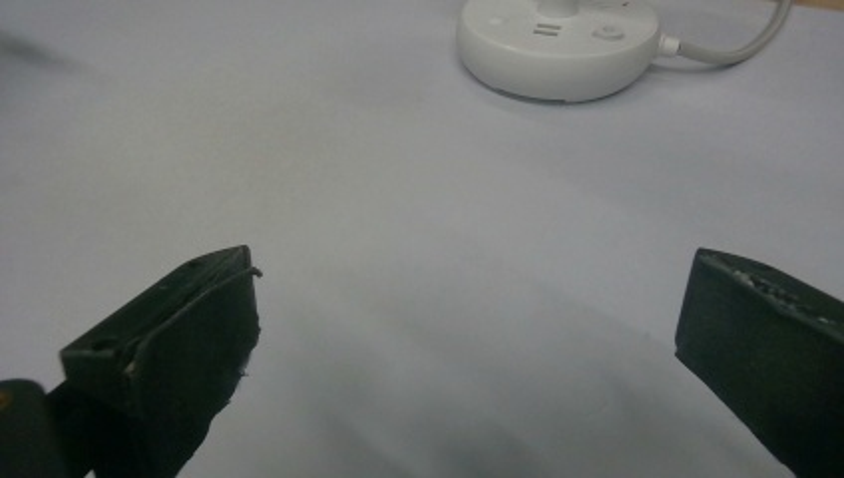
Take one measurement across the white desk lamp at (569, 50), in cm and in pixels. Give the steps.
Physical size ≈ 18.9 cm
Endpoints: (458, 50), (757, 50)
Size in pixels = 757 - 458 = 299 px
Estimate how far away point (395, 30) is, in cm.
31.5
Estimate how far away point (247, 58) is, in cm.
29.7
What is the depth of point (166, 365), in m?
0.060
